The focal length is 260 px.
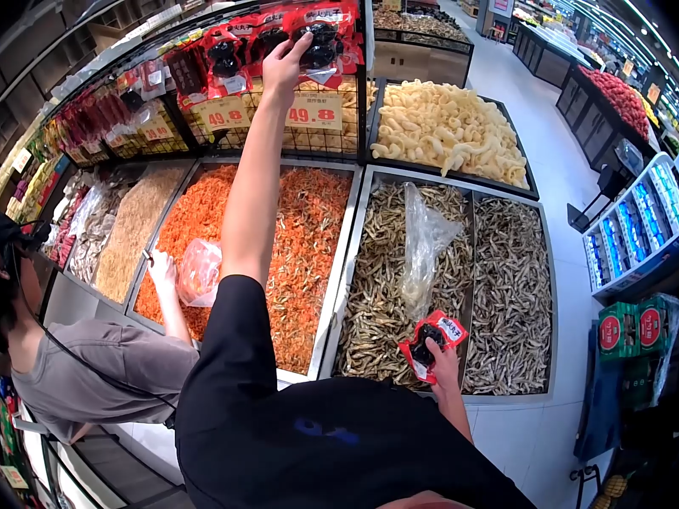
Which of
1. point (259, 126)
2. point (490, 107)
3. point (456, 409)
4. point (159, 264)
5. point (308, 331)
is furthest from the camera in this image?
point (490, 107)

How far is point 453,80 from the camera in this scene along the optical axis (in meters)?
2.163

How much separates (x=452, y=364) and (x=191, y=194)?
0.969 meters

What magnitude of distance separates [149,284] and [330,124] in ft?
2.950

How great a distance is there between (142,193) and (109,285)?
0.450m

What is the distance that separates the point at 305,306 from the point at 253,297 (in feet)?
1.548

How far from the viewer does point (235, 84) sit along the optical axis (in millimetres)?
456

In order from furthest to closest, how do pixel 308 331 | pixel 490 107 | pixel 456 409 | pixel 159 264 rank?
1. pixel 490 107
2. pixel 308 331
3. pixel 159 264
4. pixel 456 409

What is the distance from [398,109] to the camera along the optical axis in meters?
1.076

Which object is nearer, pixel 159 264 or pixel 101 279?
pixel 159 264

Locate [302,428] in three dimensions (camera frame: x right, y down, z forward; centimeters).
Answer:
(-3.6, 17.9, 22.3)

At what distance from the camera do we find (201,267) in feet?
2.400

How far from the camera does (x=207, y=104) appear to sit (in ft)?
2.584

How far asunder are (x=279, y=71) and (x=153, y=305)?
0.879m

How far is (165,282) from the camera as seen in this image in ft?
1.798

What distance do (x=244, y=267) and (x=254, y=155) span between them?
0.155 metres

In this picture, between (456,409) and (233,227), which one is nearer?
(233,227)

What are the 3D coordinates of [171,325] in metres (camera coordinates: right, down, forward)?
(-0.394, 0.169, 0.507)

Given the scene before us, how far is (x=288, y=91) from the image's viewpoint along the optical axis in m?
0.332

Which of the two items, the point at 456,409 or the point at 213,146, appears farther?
the point at 213,146

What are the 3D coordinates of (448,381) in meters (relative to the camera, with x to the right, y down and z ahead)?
(0.226, 0.260, 0.458)

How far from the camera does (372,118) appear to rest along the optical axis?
112.1 centimetres

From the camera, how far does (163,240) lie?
806mm
